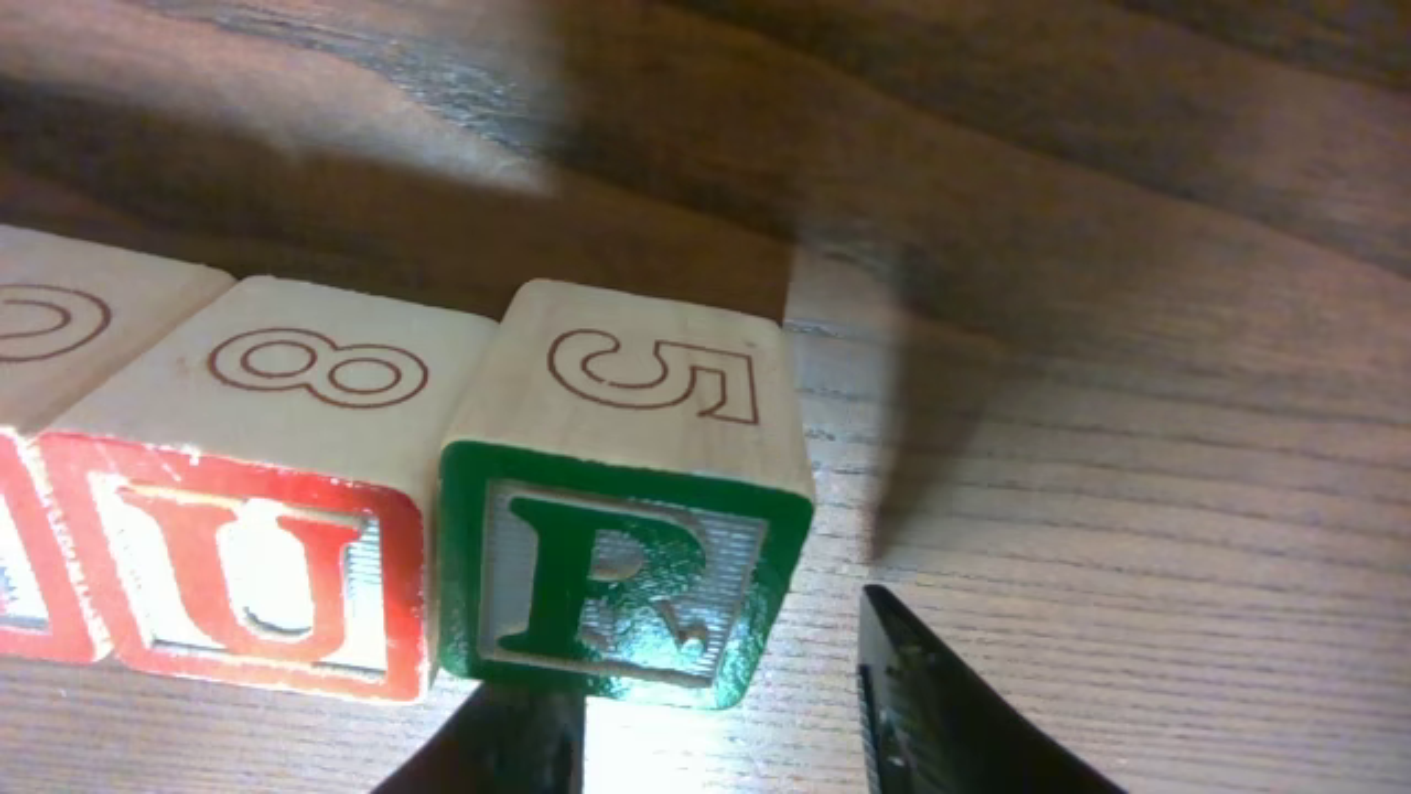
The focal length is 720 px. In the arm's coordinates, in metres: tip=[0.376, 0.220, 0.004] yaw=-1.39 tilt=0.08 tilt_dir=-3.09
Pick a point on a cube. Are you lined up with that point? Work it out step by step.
Cube: at (629, 481)
Where the gripper would land: (698, 588)
Error right in the image: about -0.005 m
Error up in the image: about 0.044 m
Image right, in the arm's axes = (cos(yaw), sin(yaw)) = (cos(-1.39), sin(-1.39)) = (0.180, -0.984)
Image up, in the arm's axes = (-sin(yaw), cos(yaw)) = (0.984, 0.180)
Move = error right * image right + error up * image up = -0.005 * (0.180, -0.984) + 0.044 * (0.984, 0.180) = (0.042, 0.013) m
Target = tip + move = (0.376, 0.220) + (0.042, 0.013) = (0.418, 0.233) m
Length of the move = sqrt(0.042^2 + 0.013^2) = 0.044 m
Lined up (within 0.02 m)? 0.044 >= 0.02, so no
